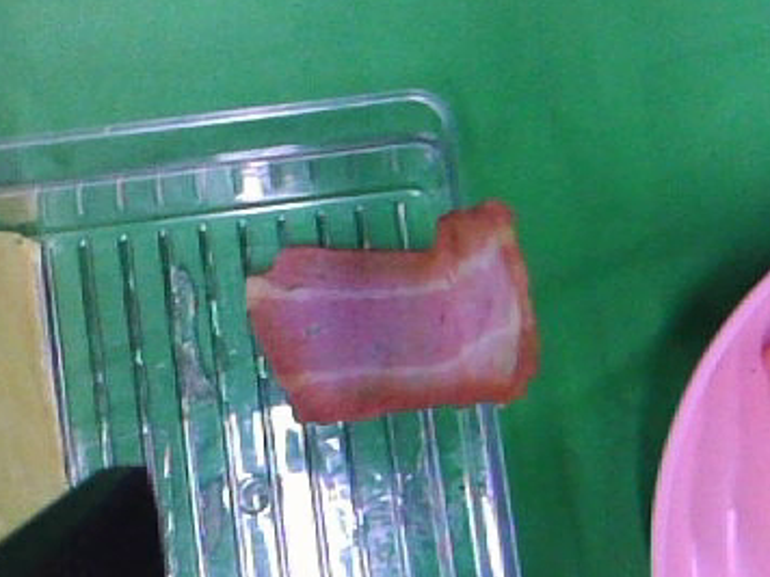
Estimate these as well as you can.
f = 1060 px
(1) The gripper tips — how far from the bacon located at (366, 333)?
A. 17.7 cm
B. 9.4 cm
Solution: A
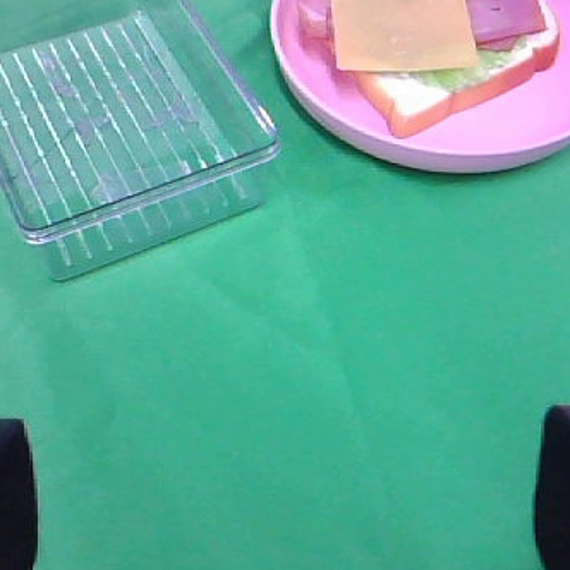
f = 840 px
(2) The gripper tips — how far from the plate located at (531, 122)?
A. 41.3 cm
B. 9.5 cm
C. 19.8 cm
Solution: A
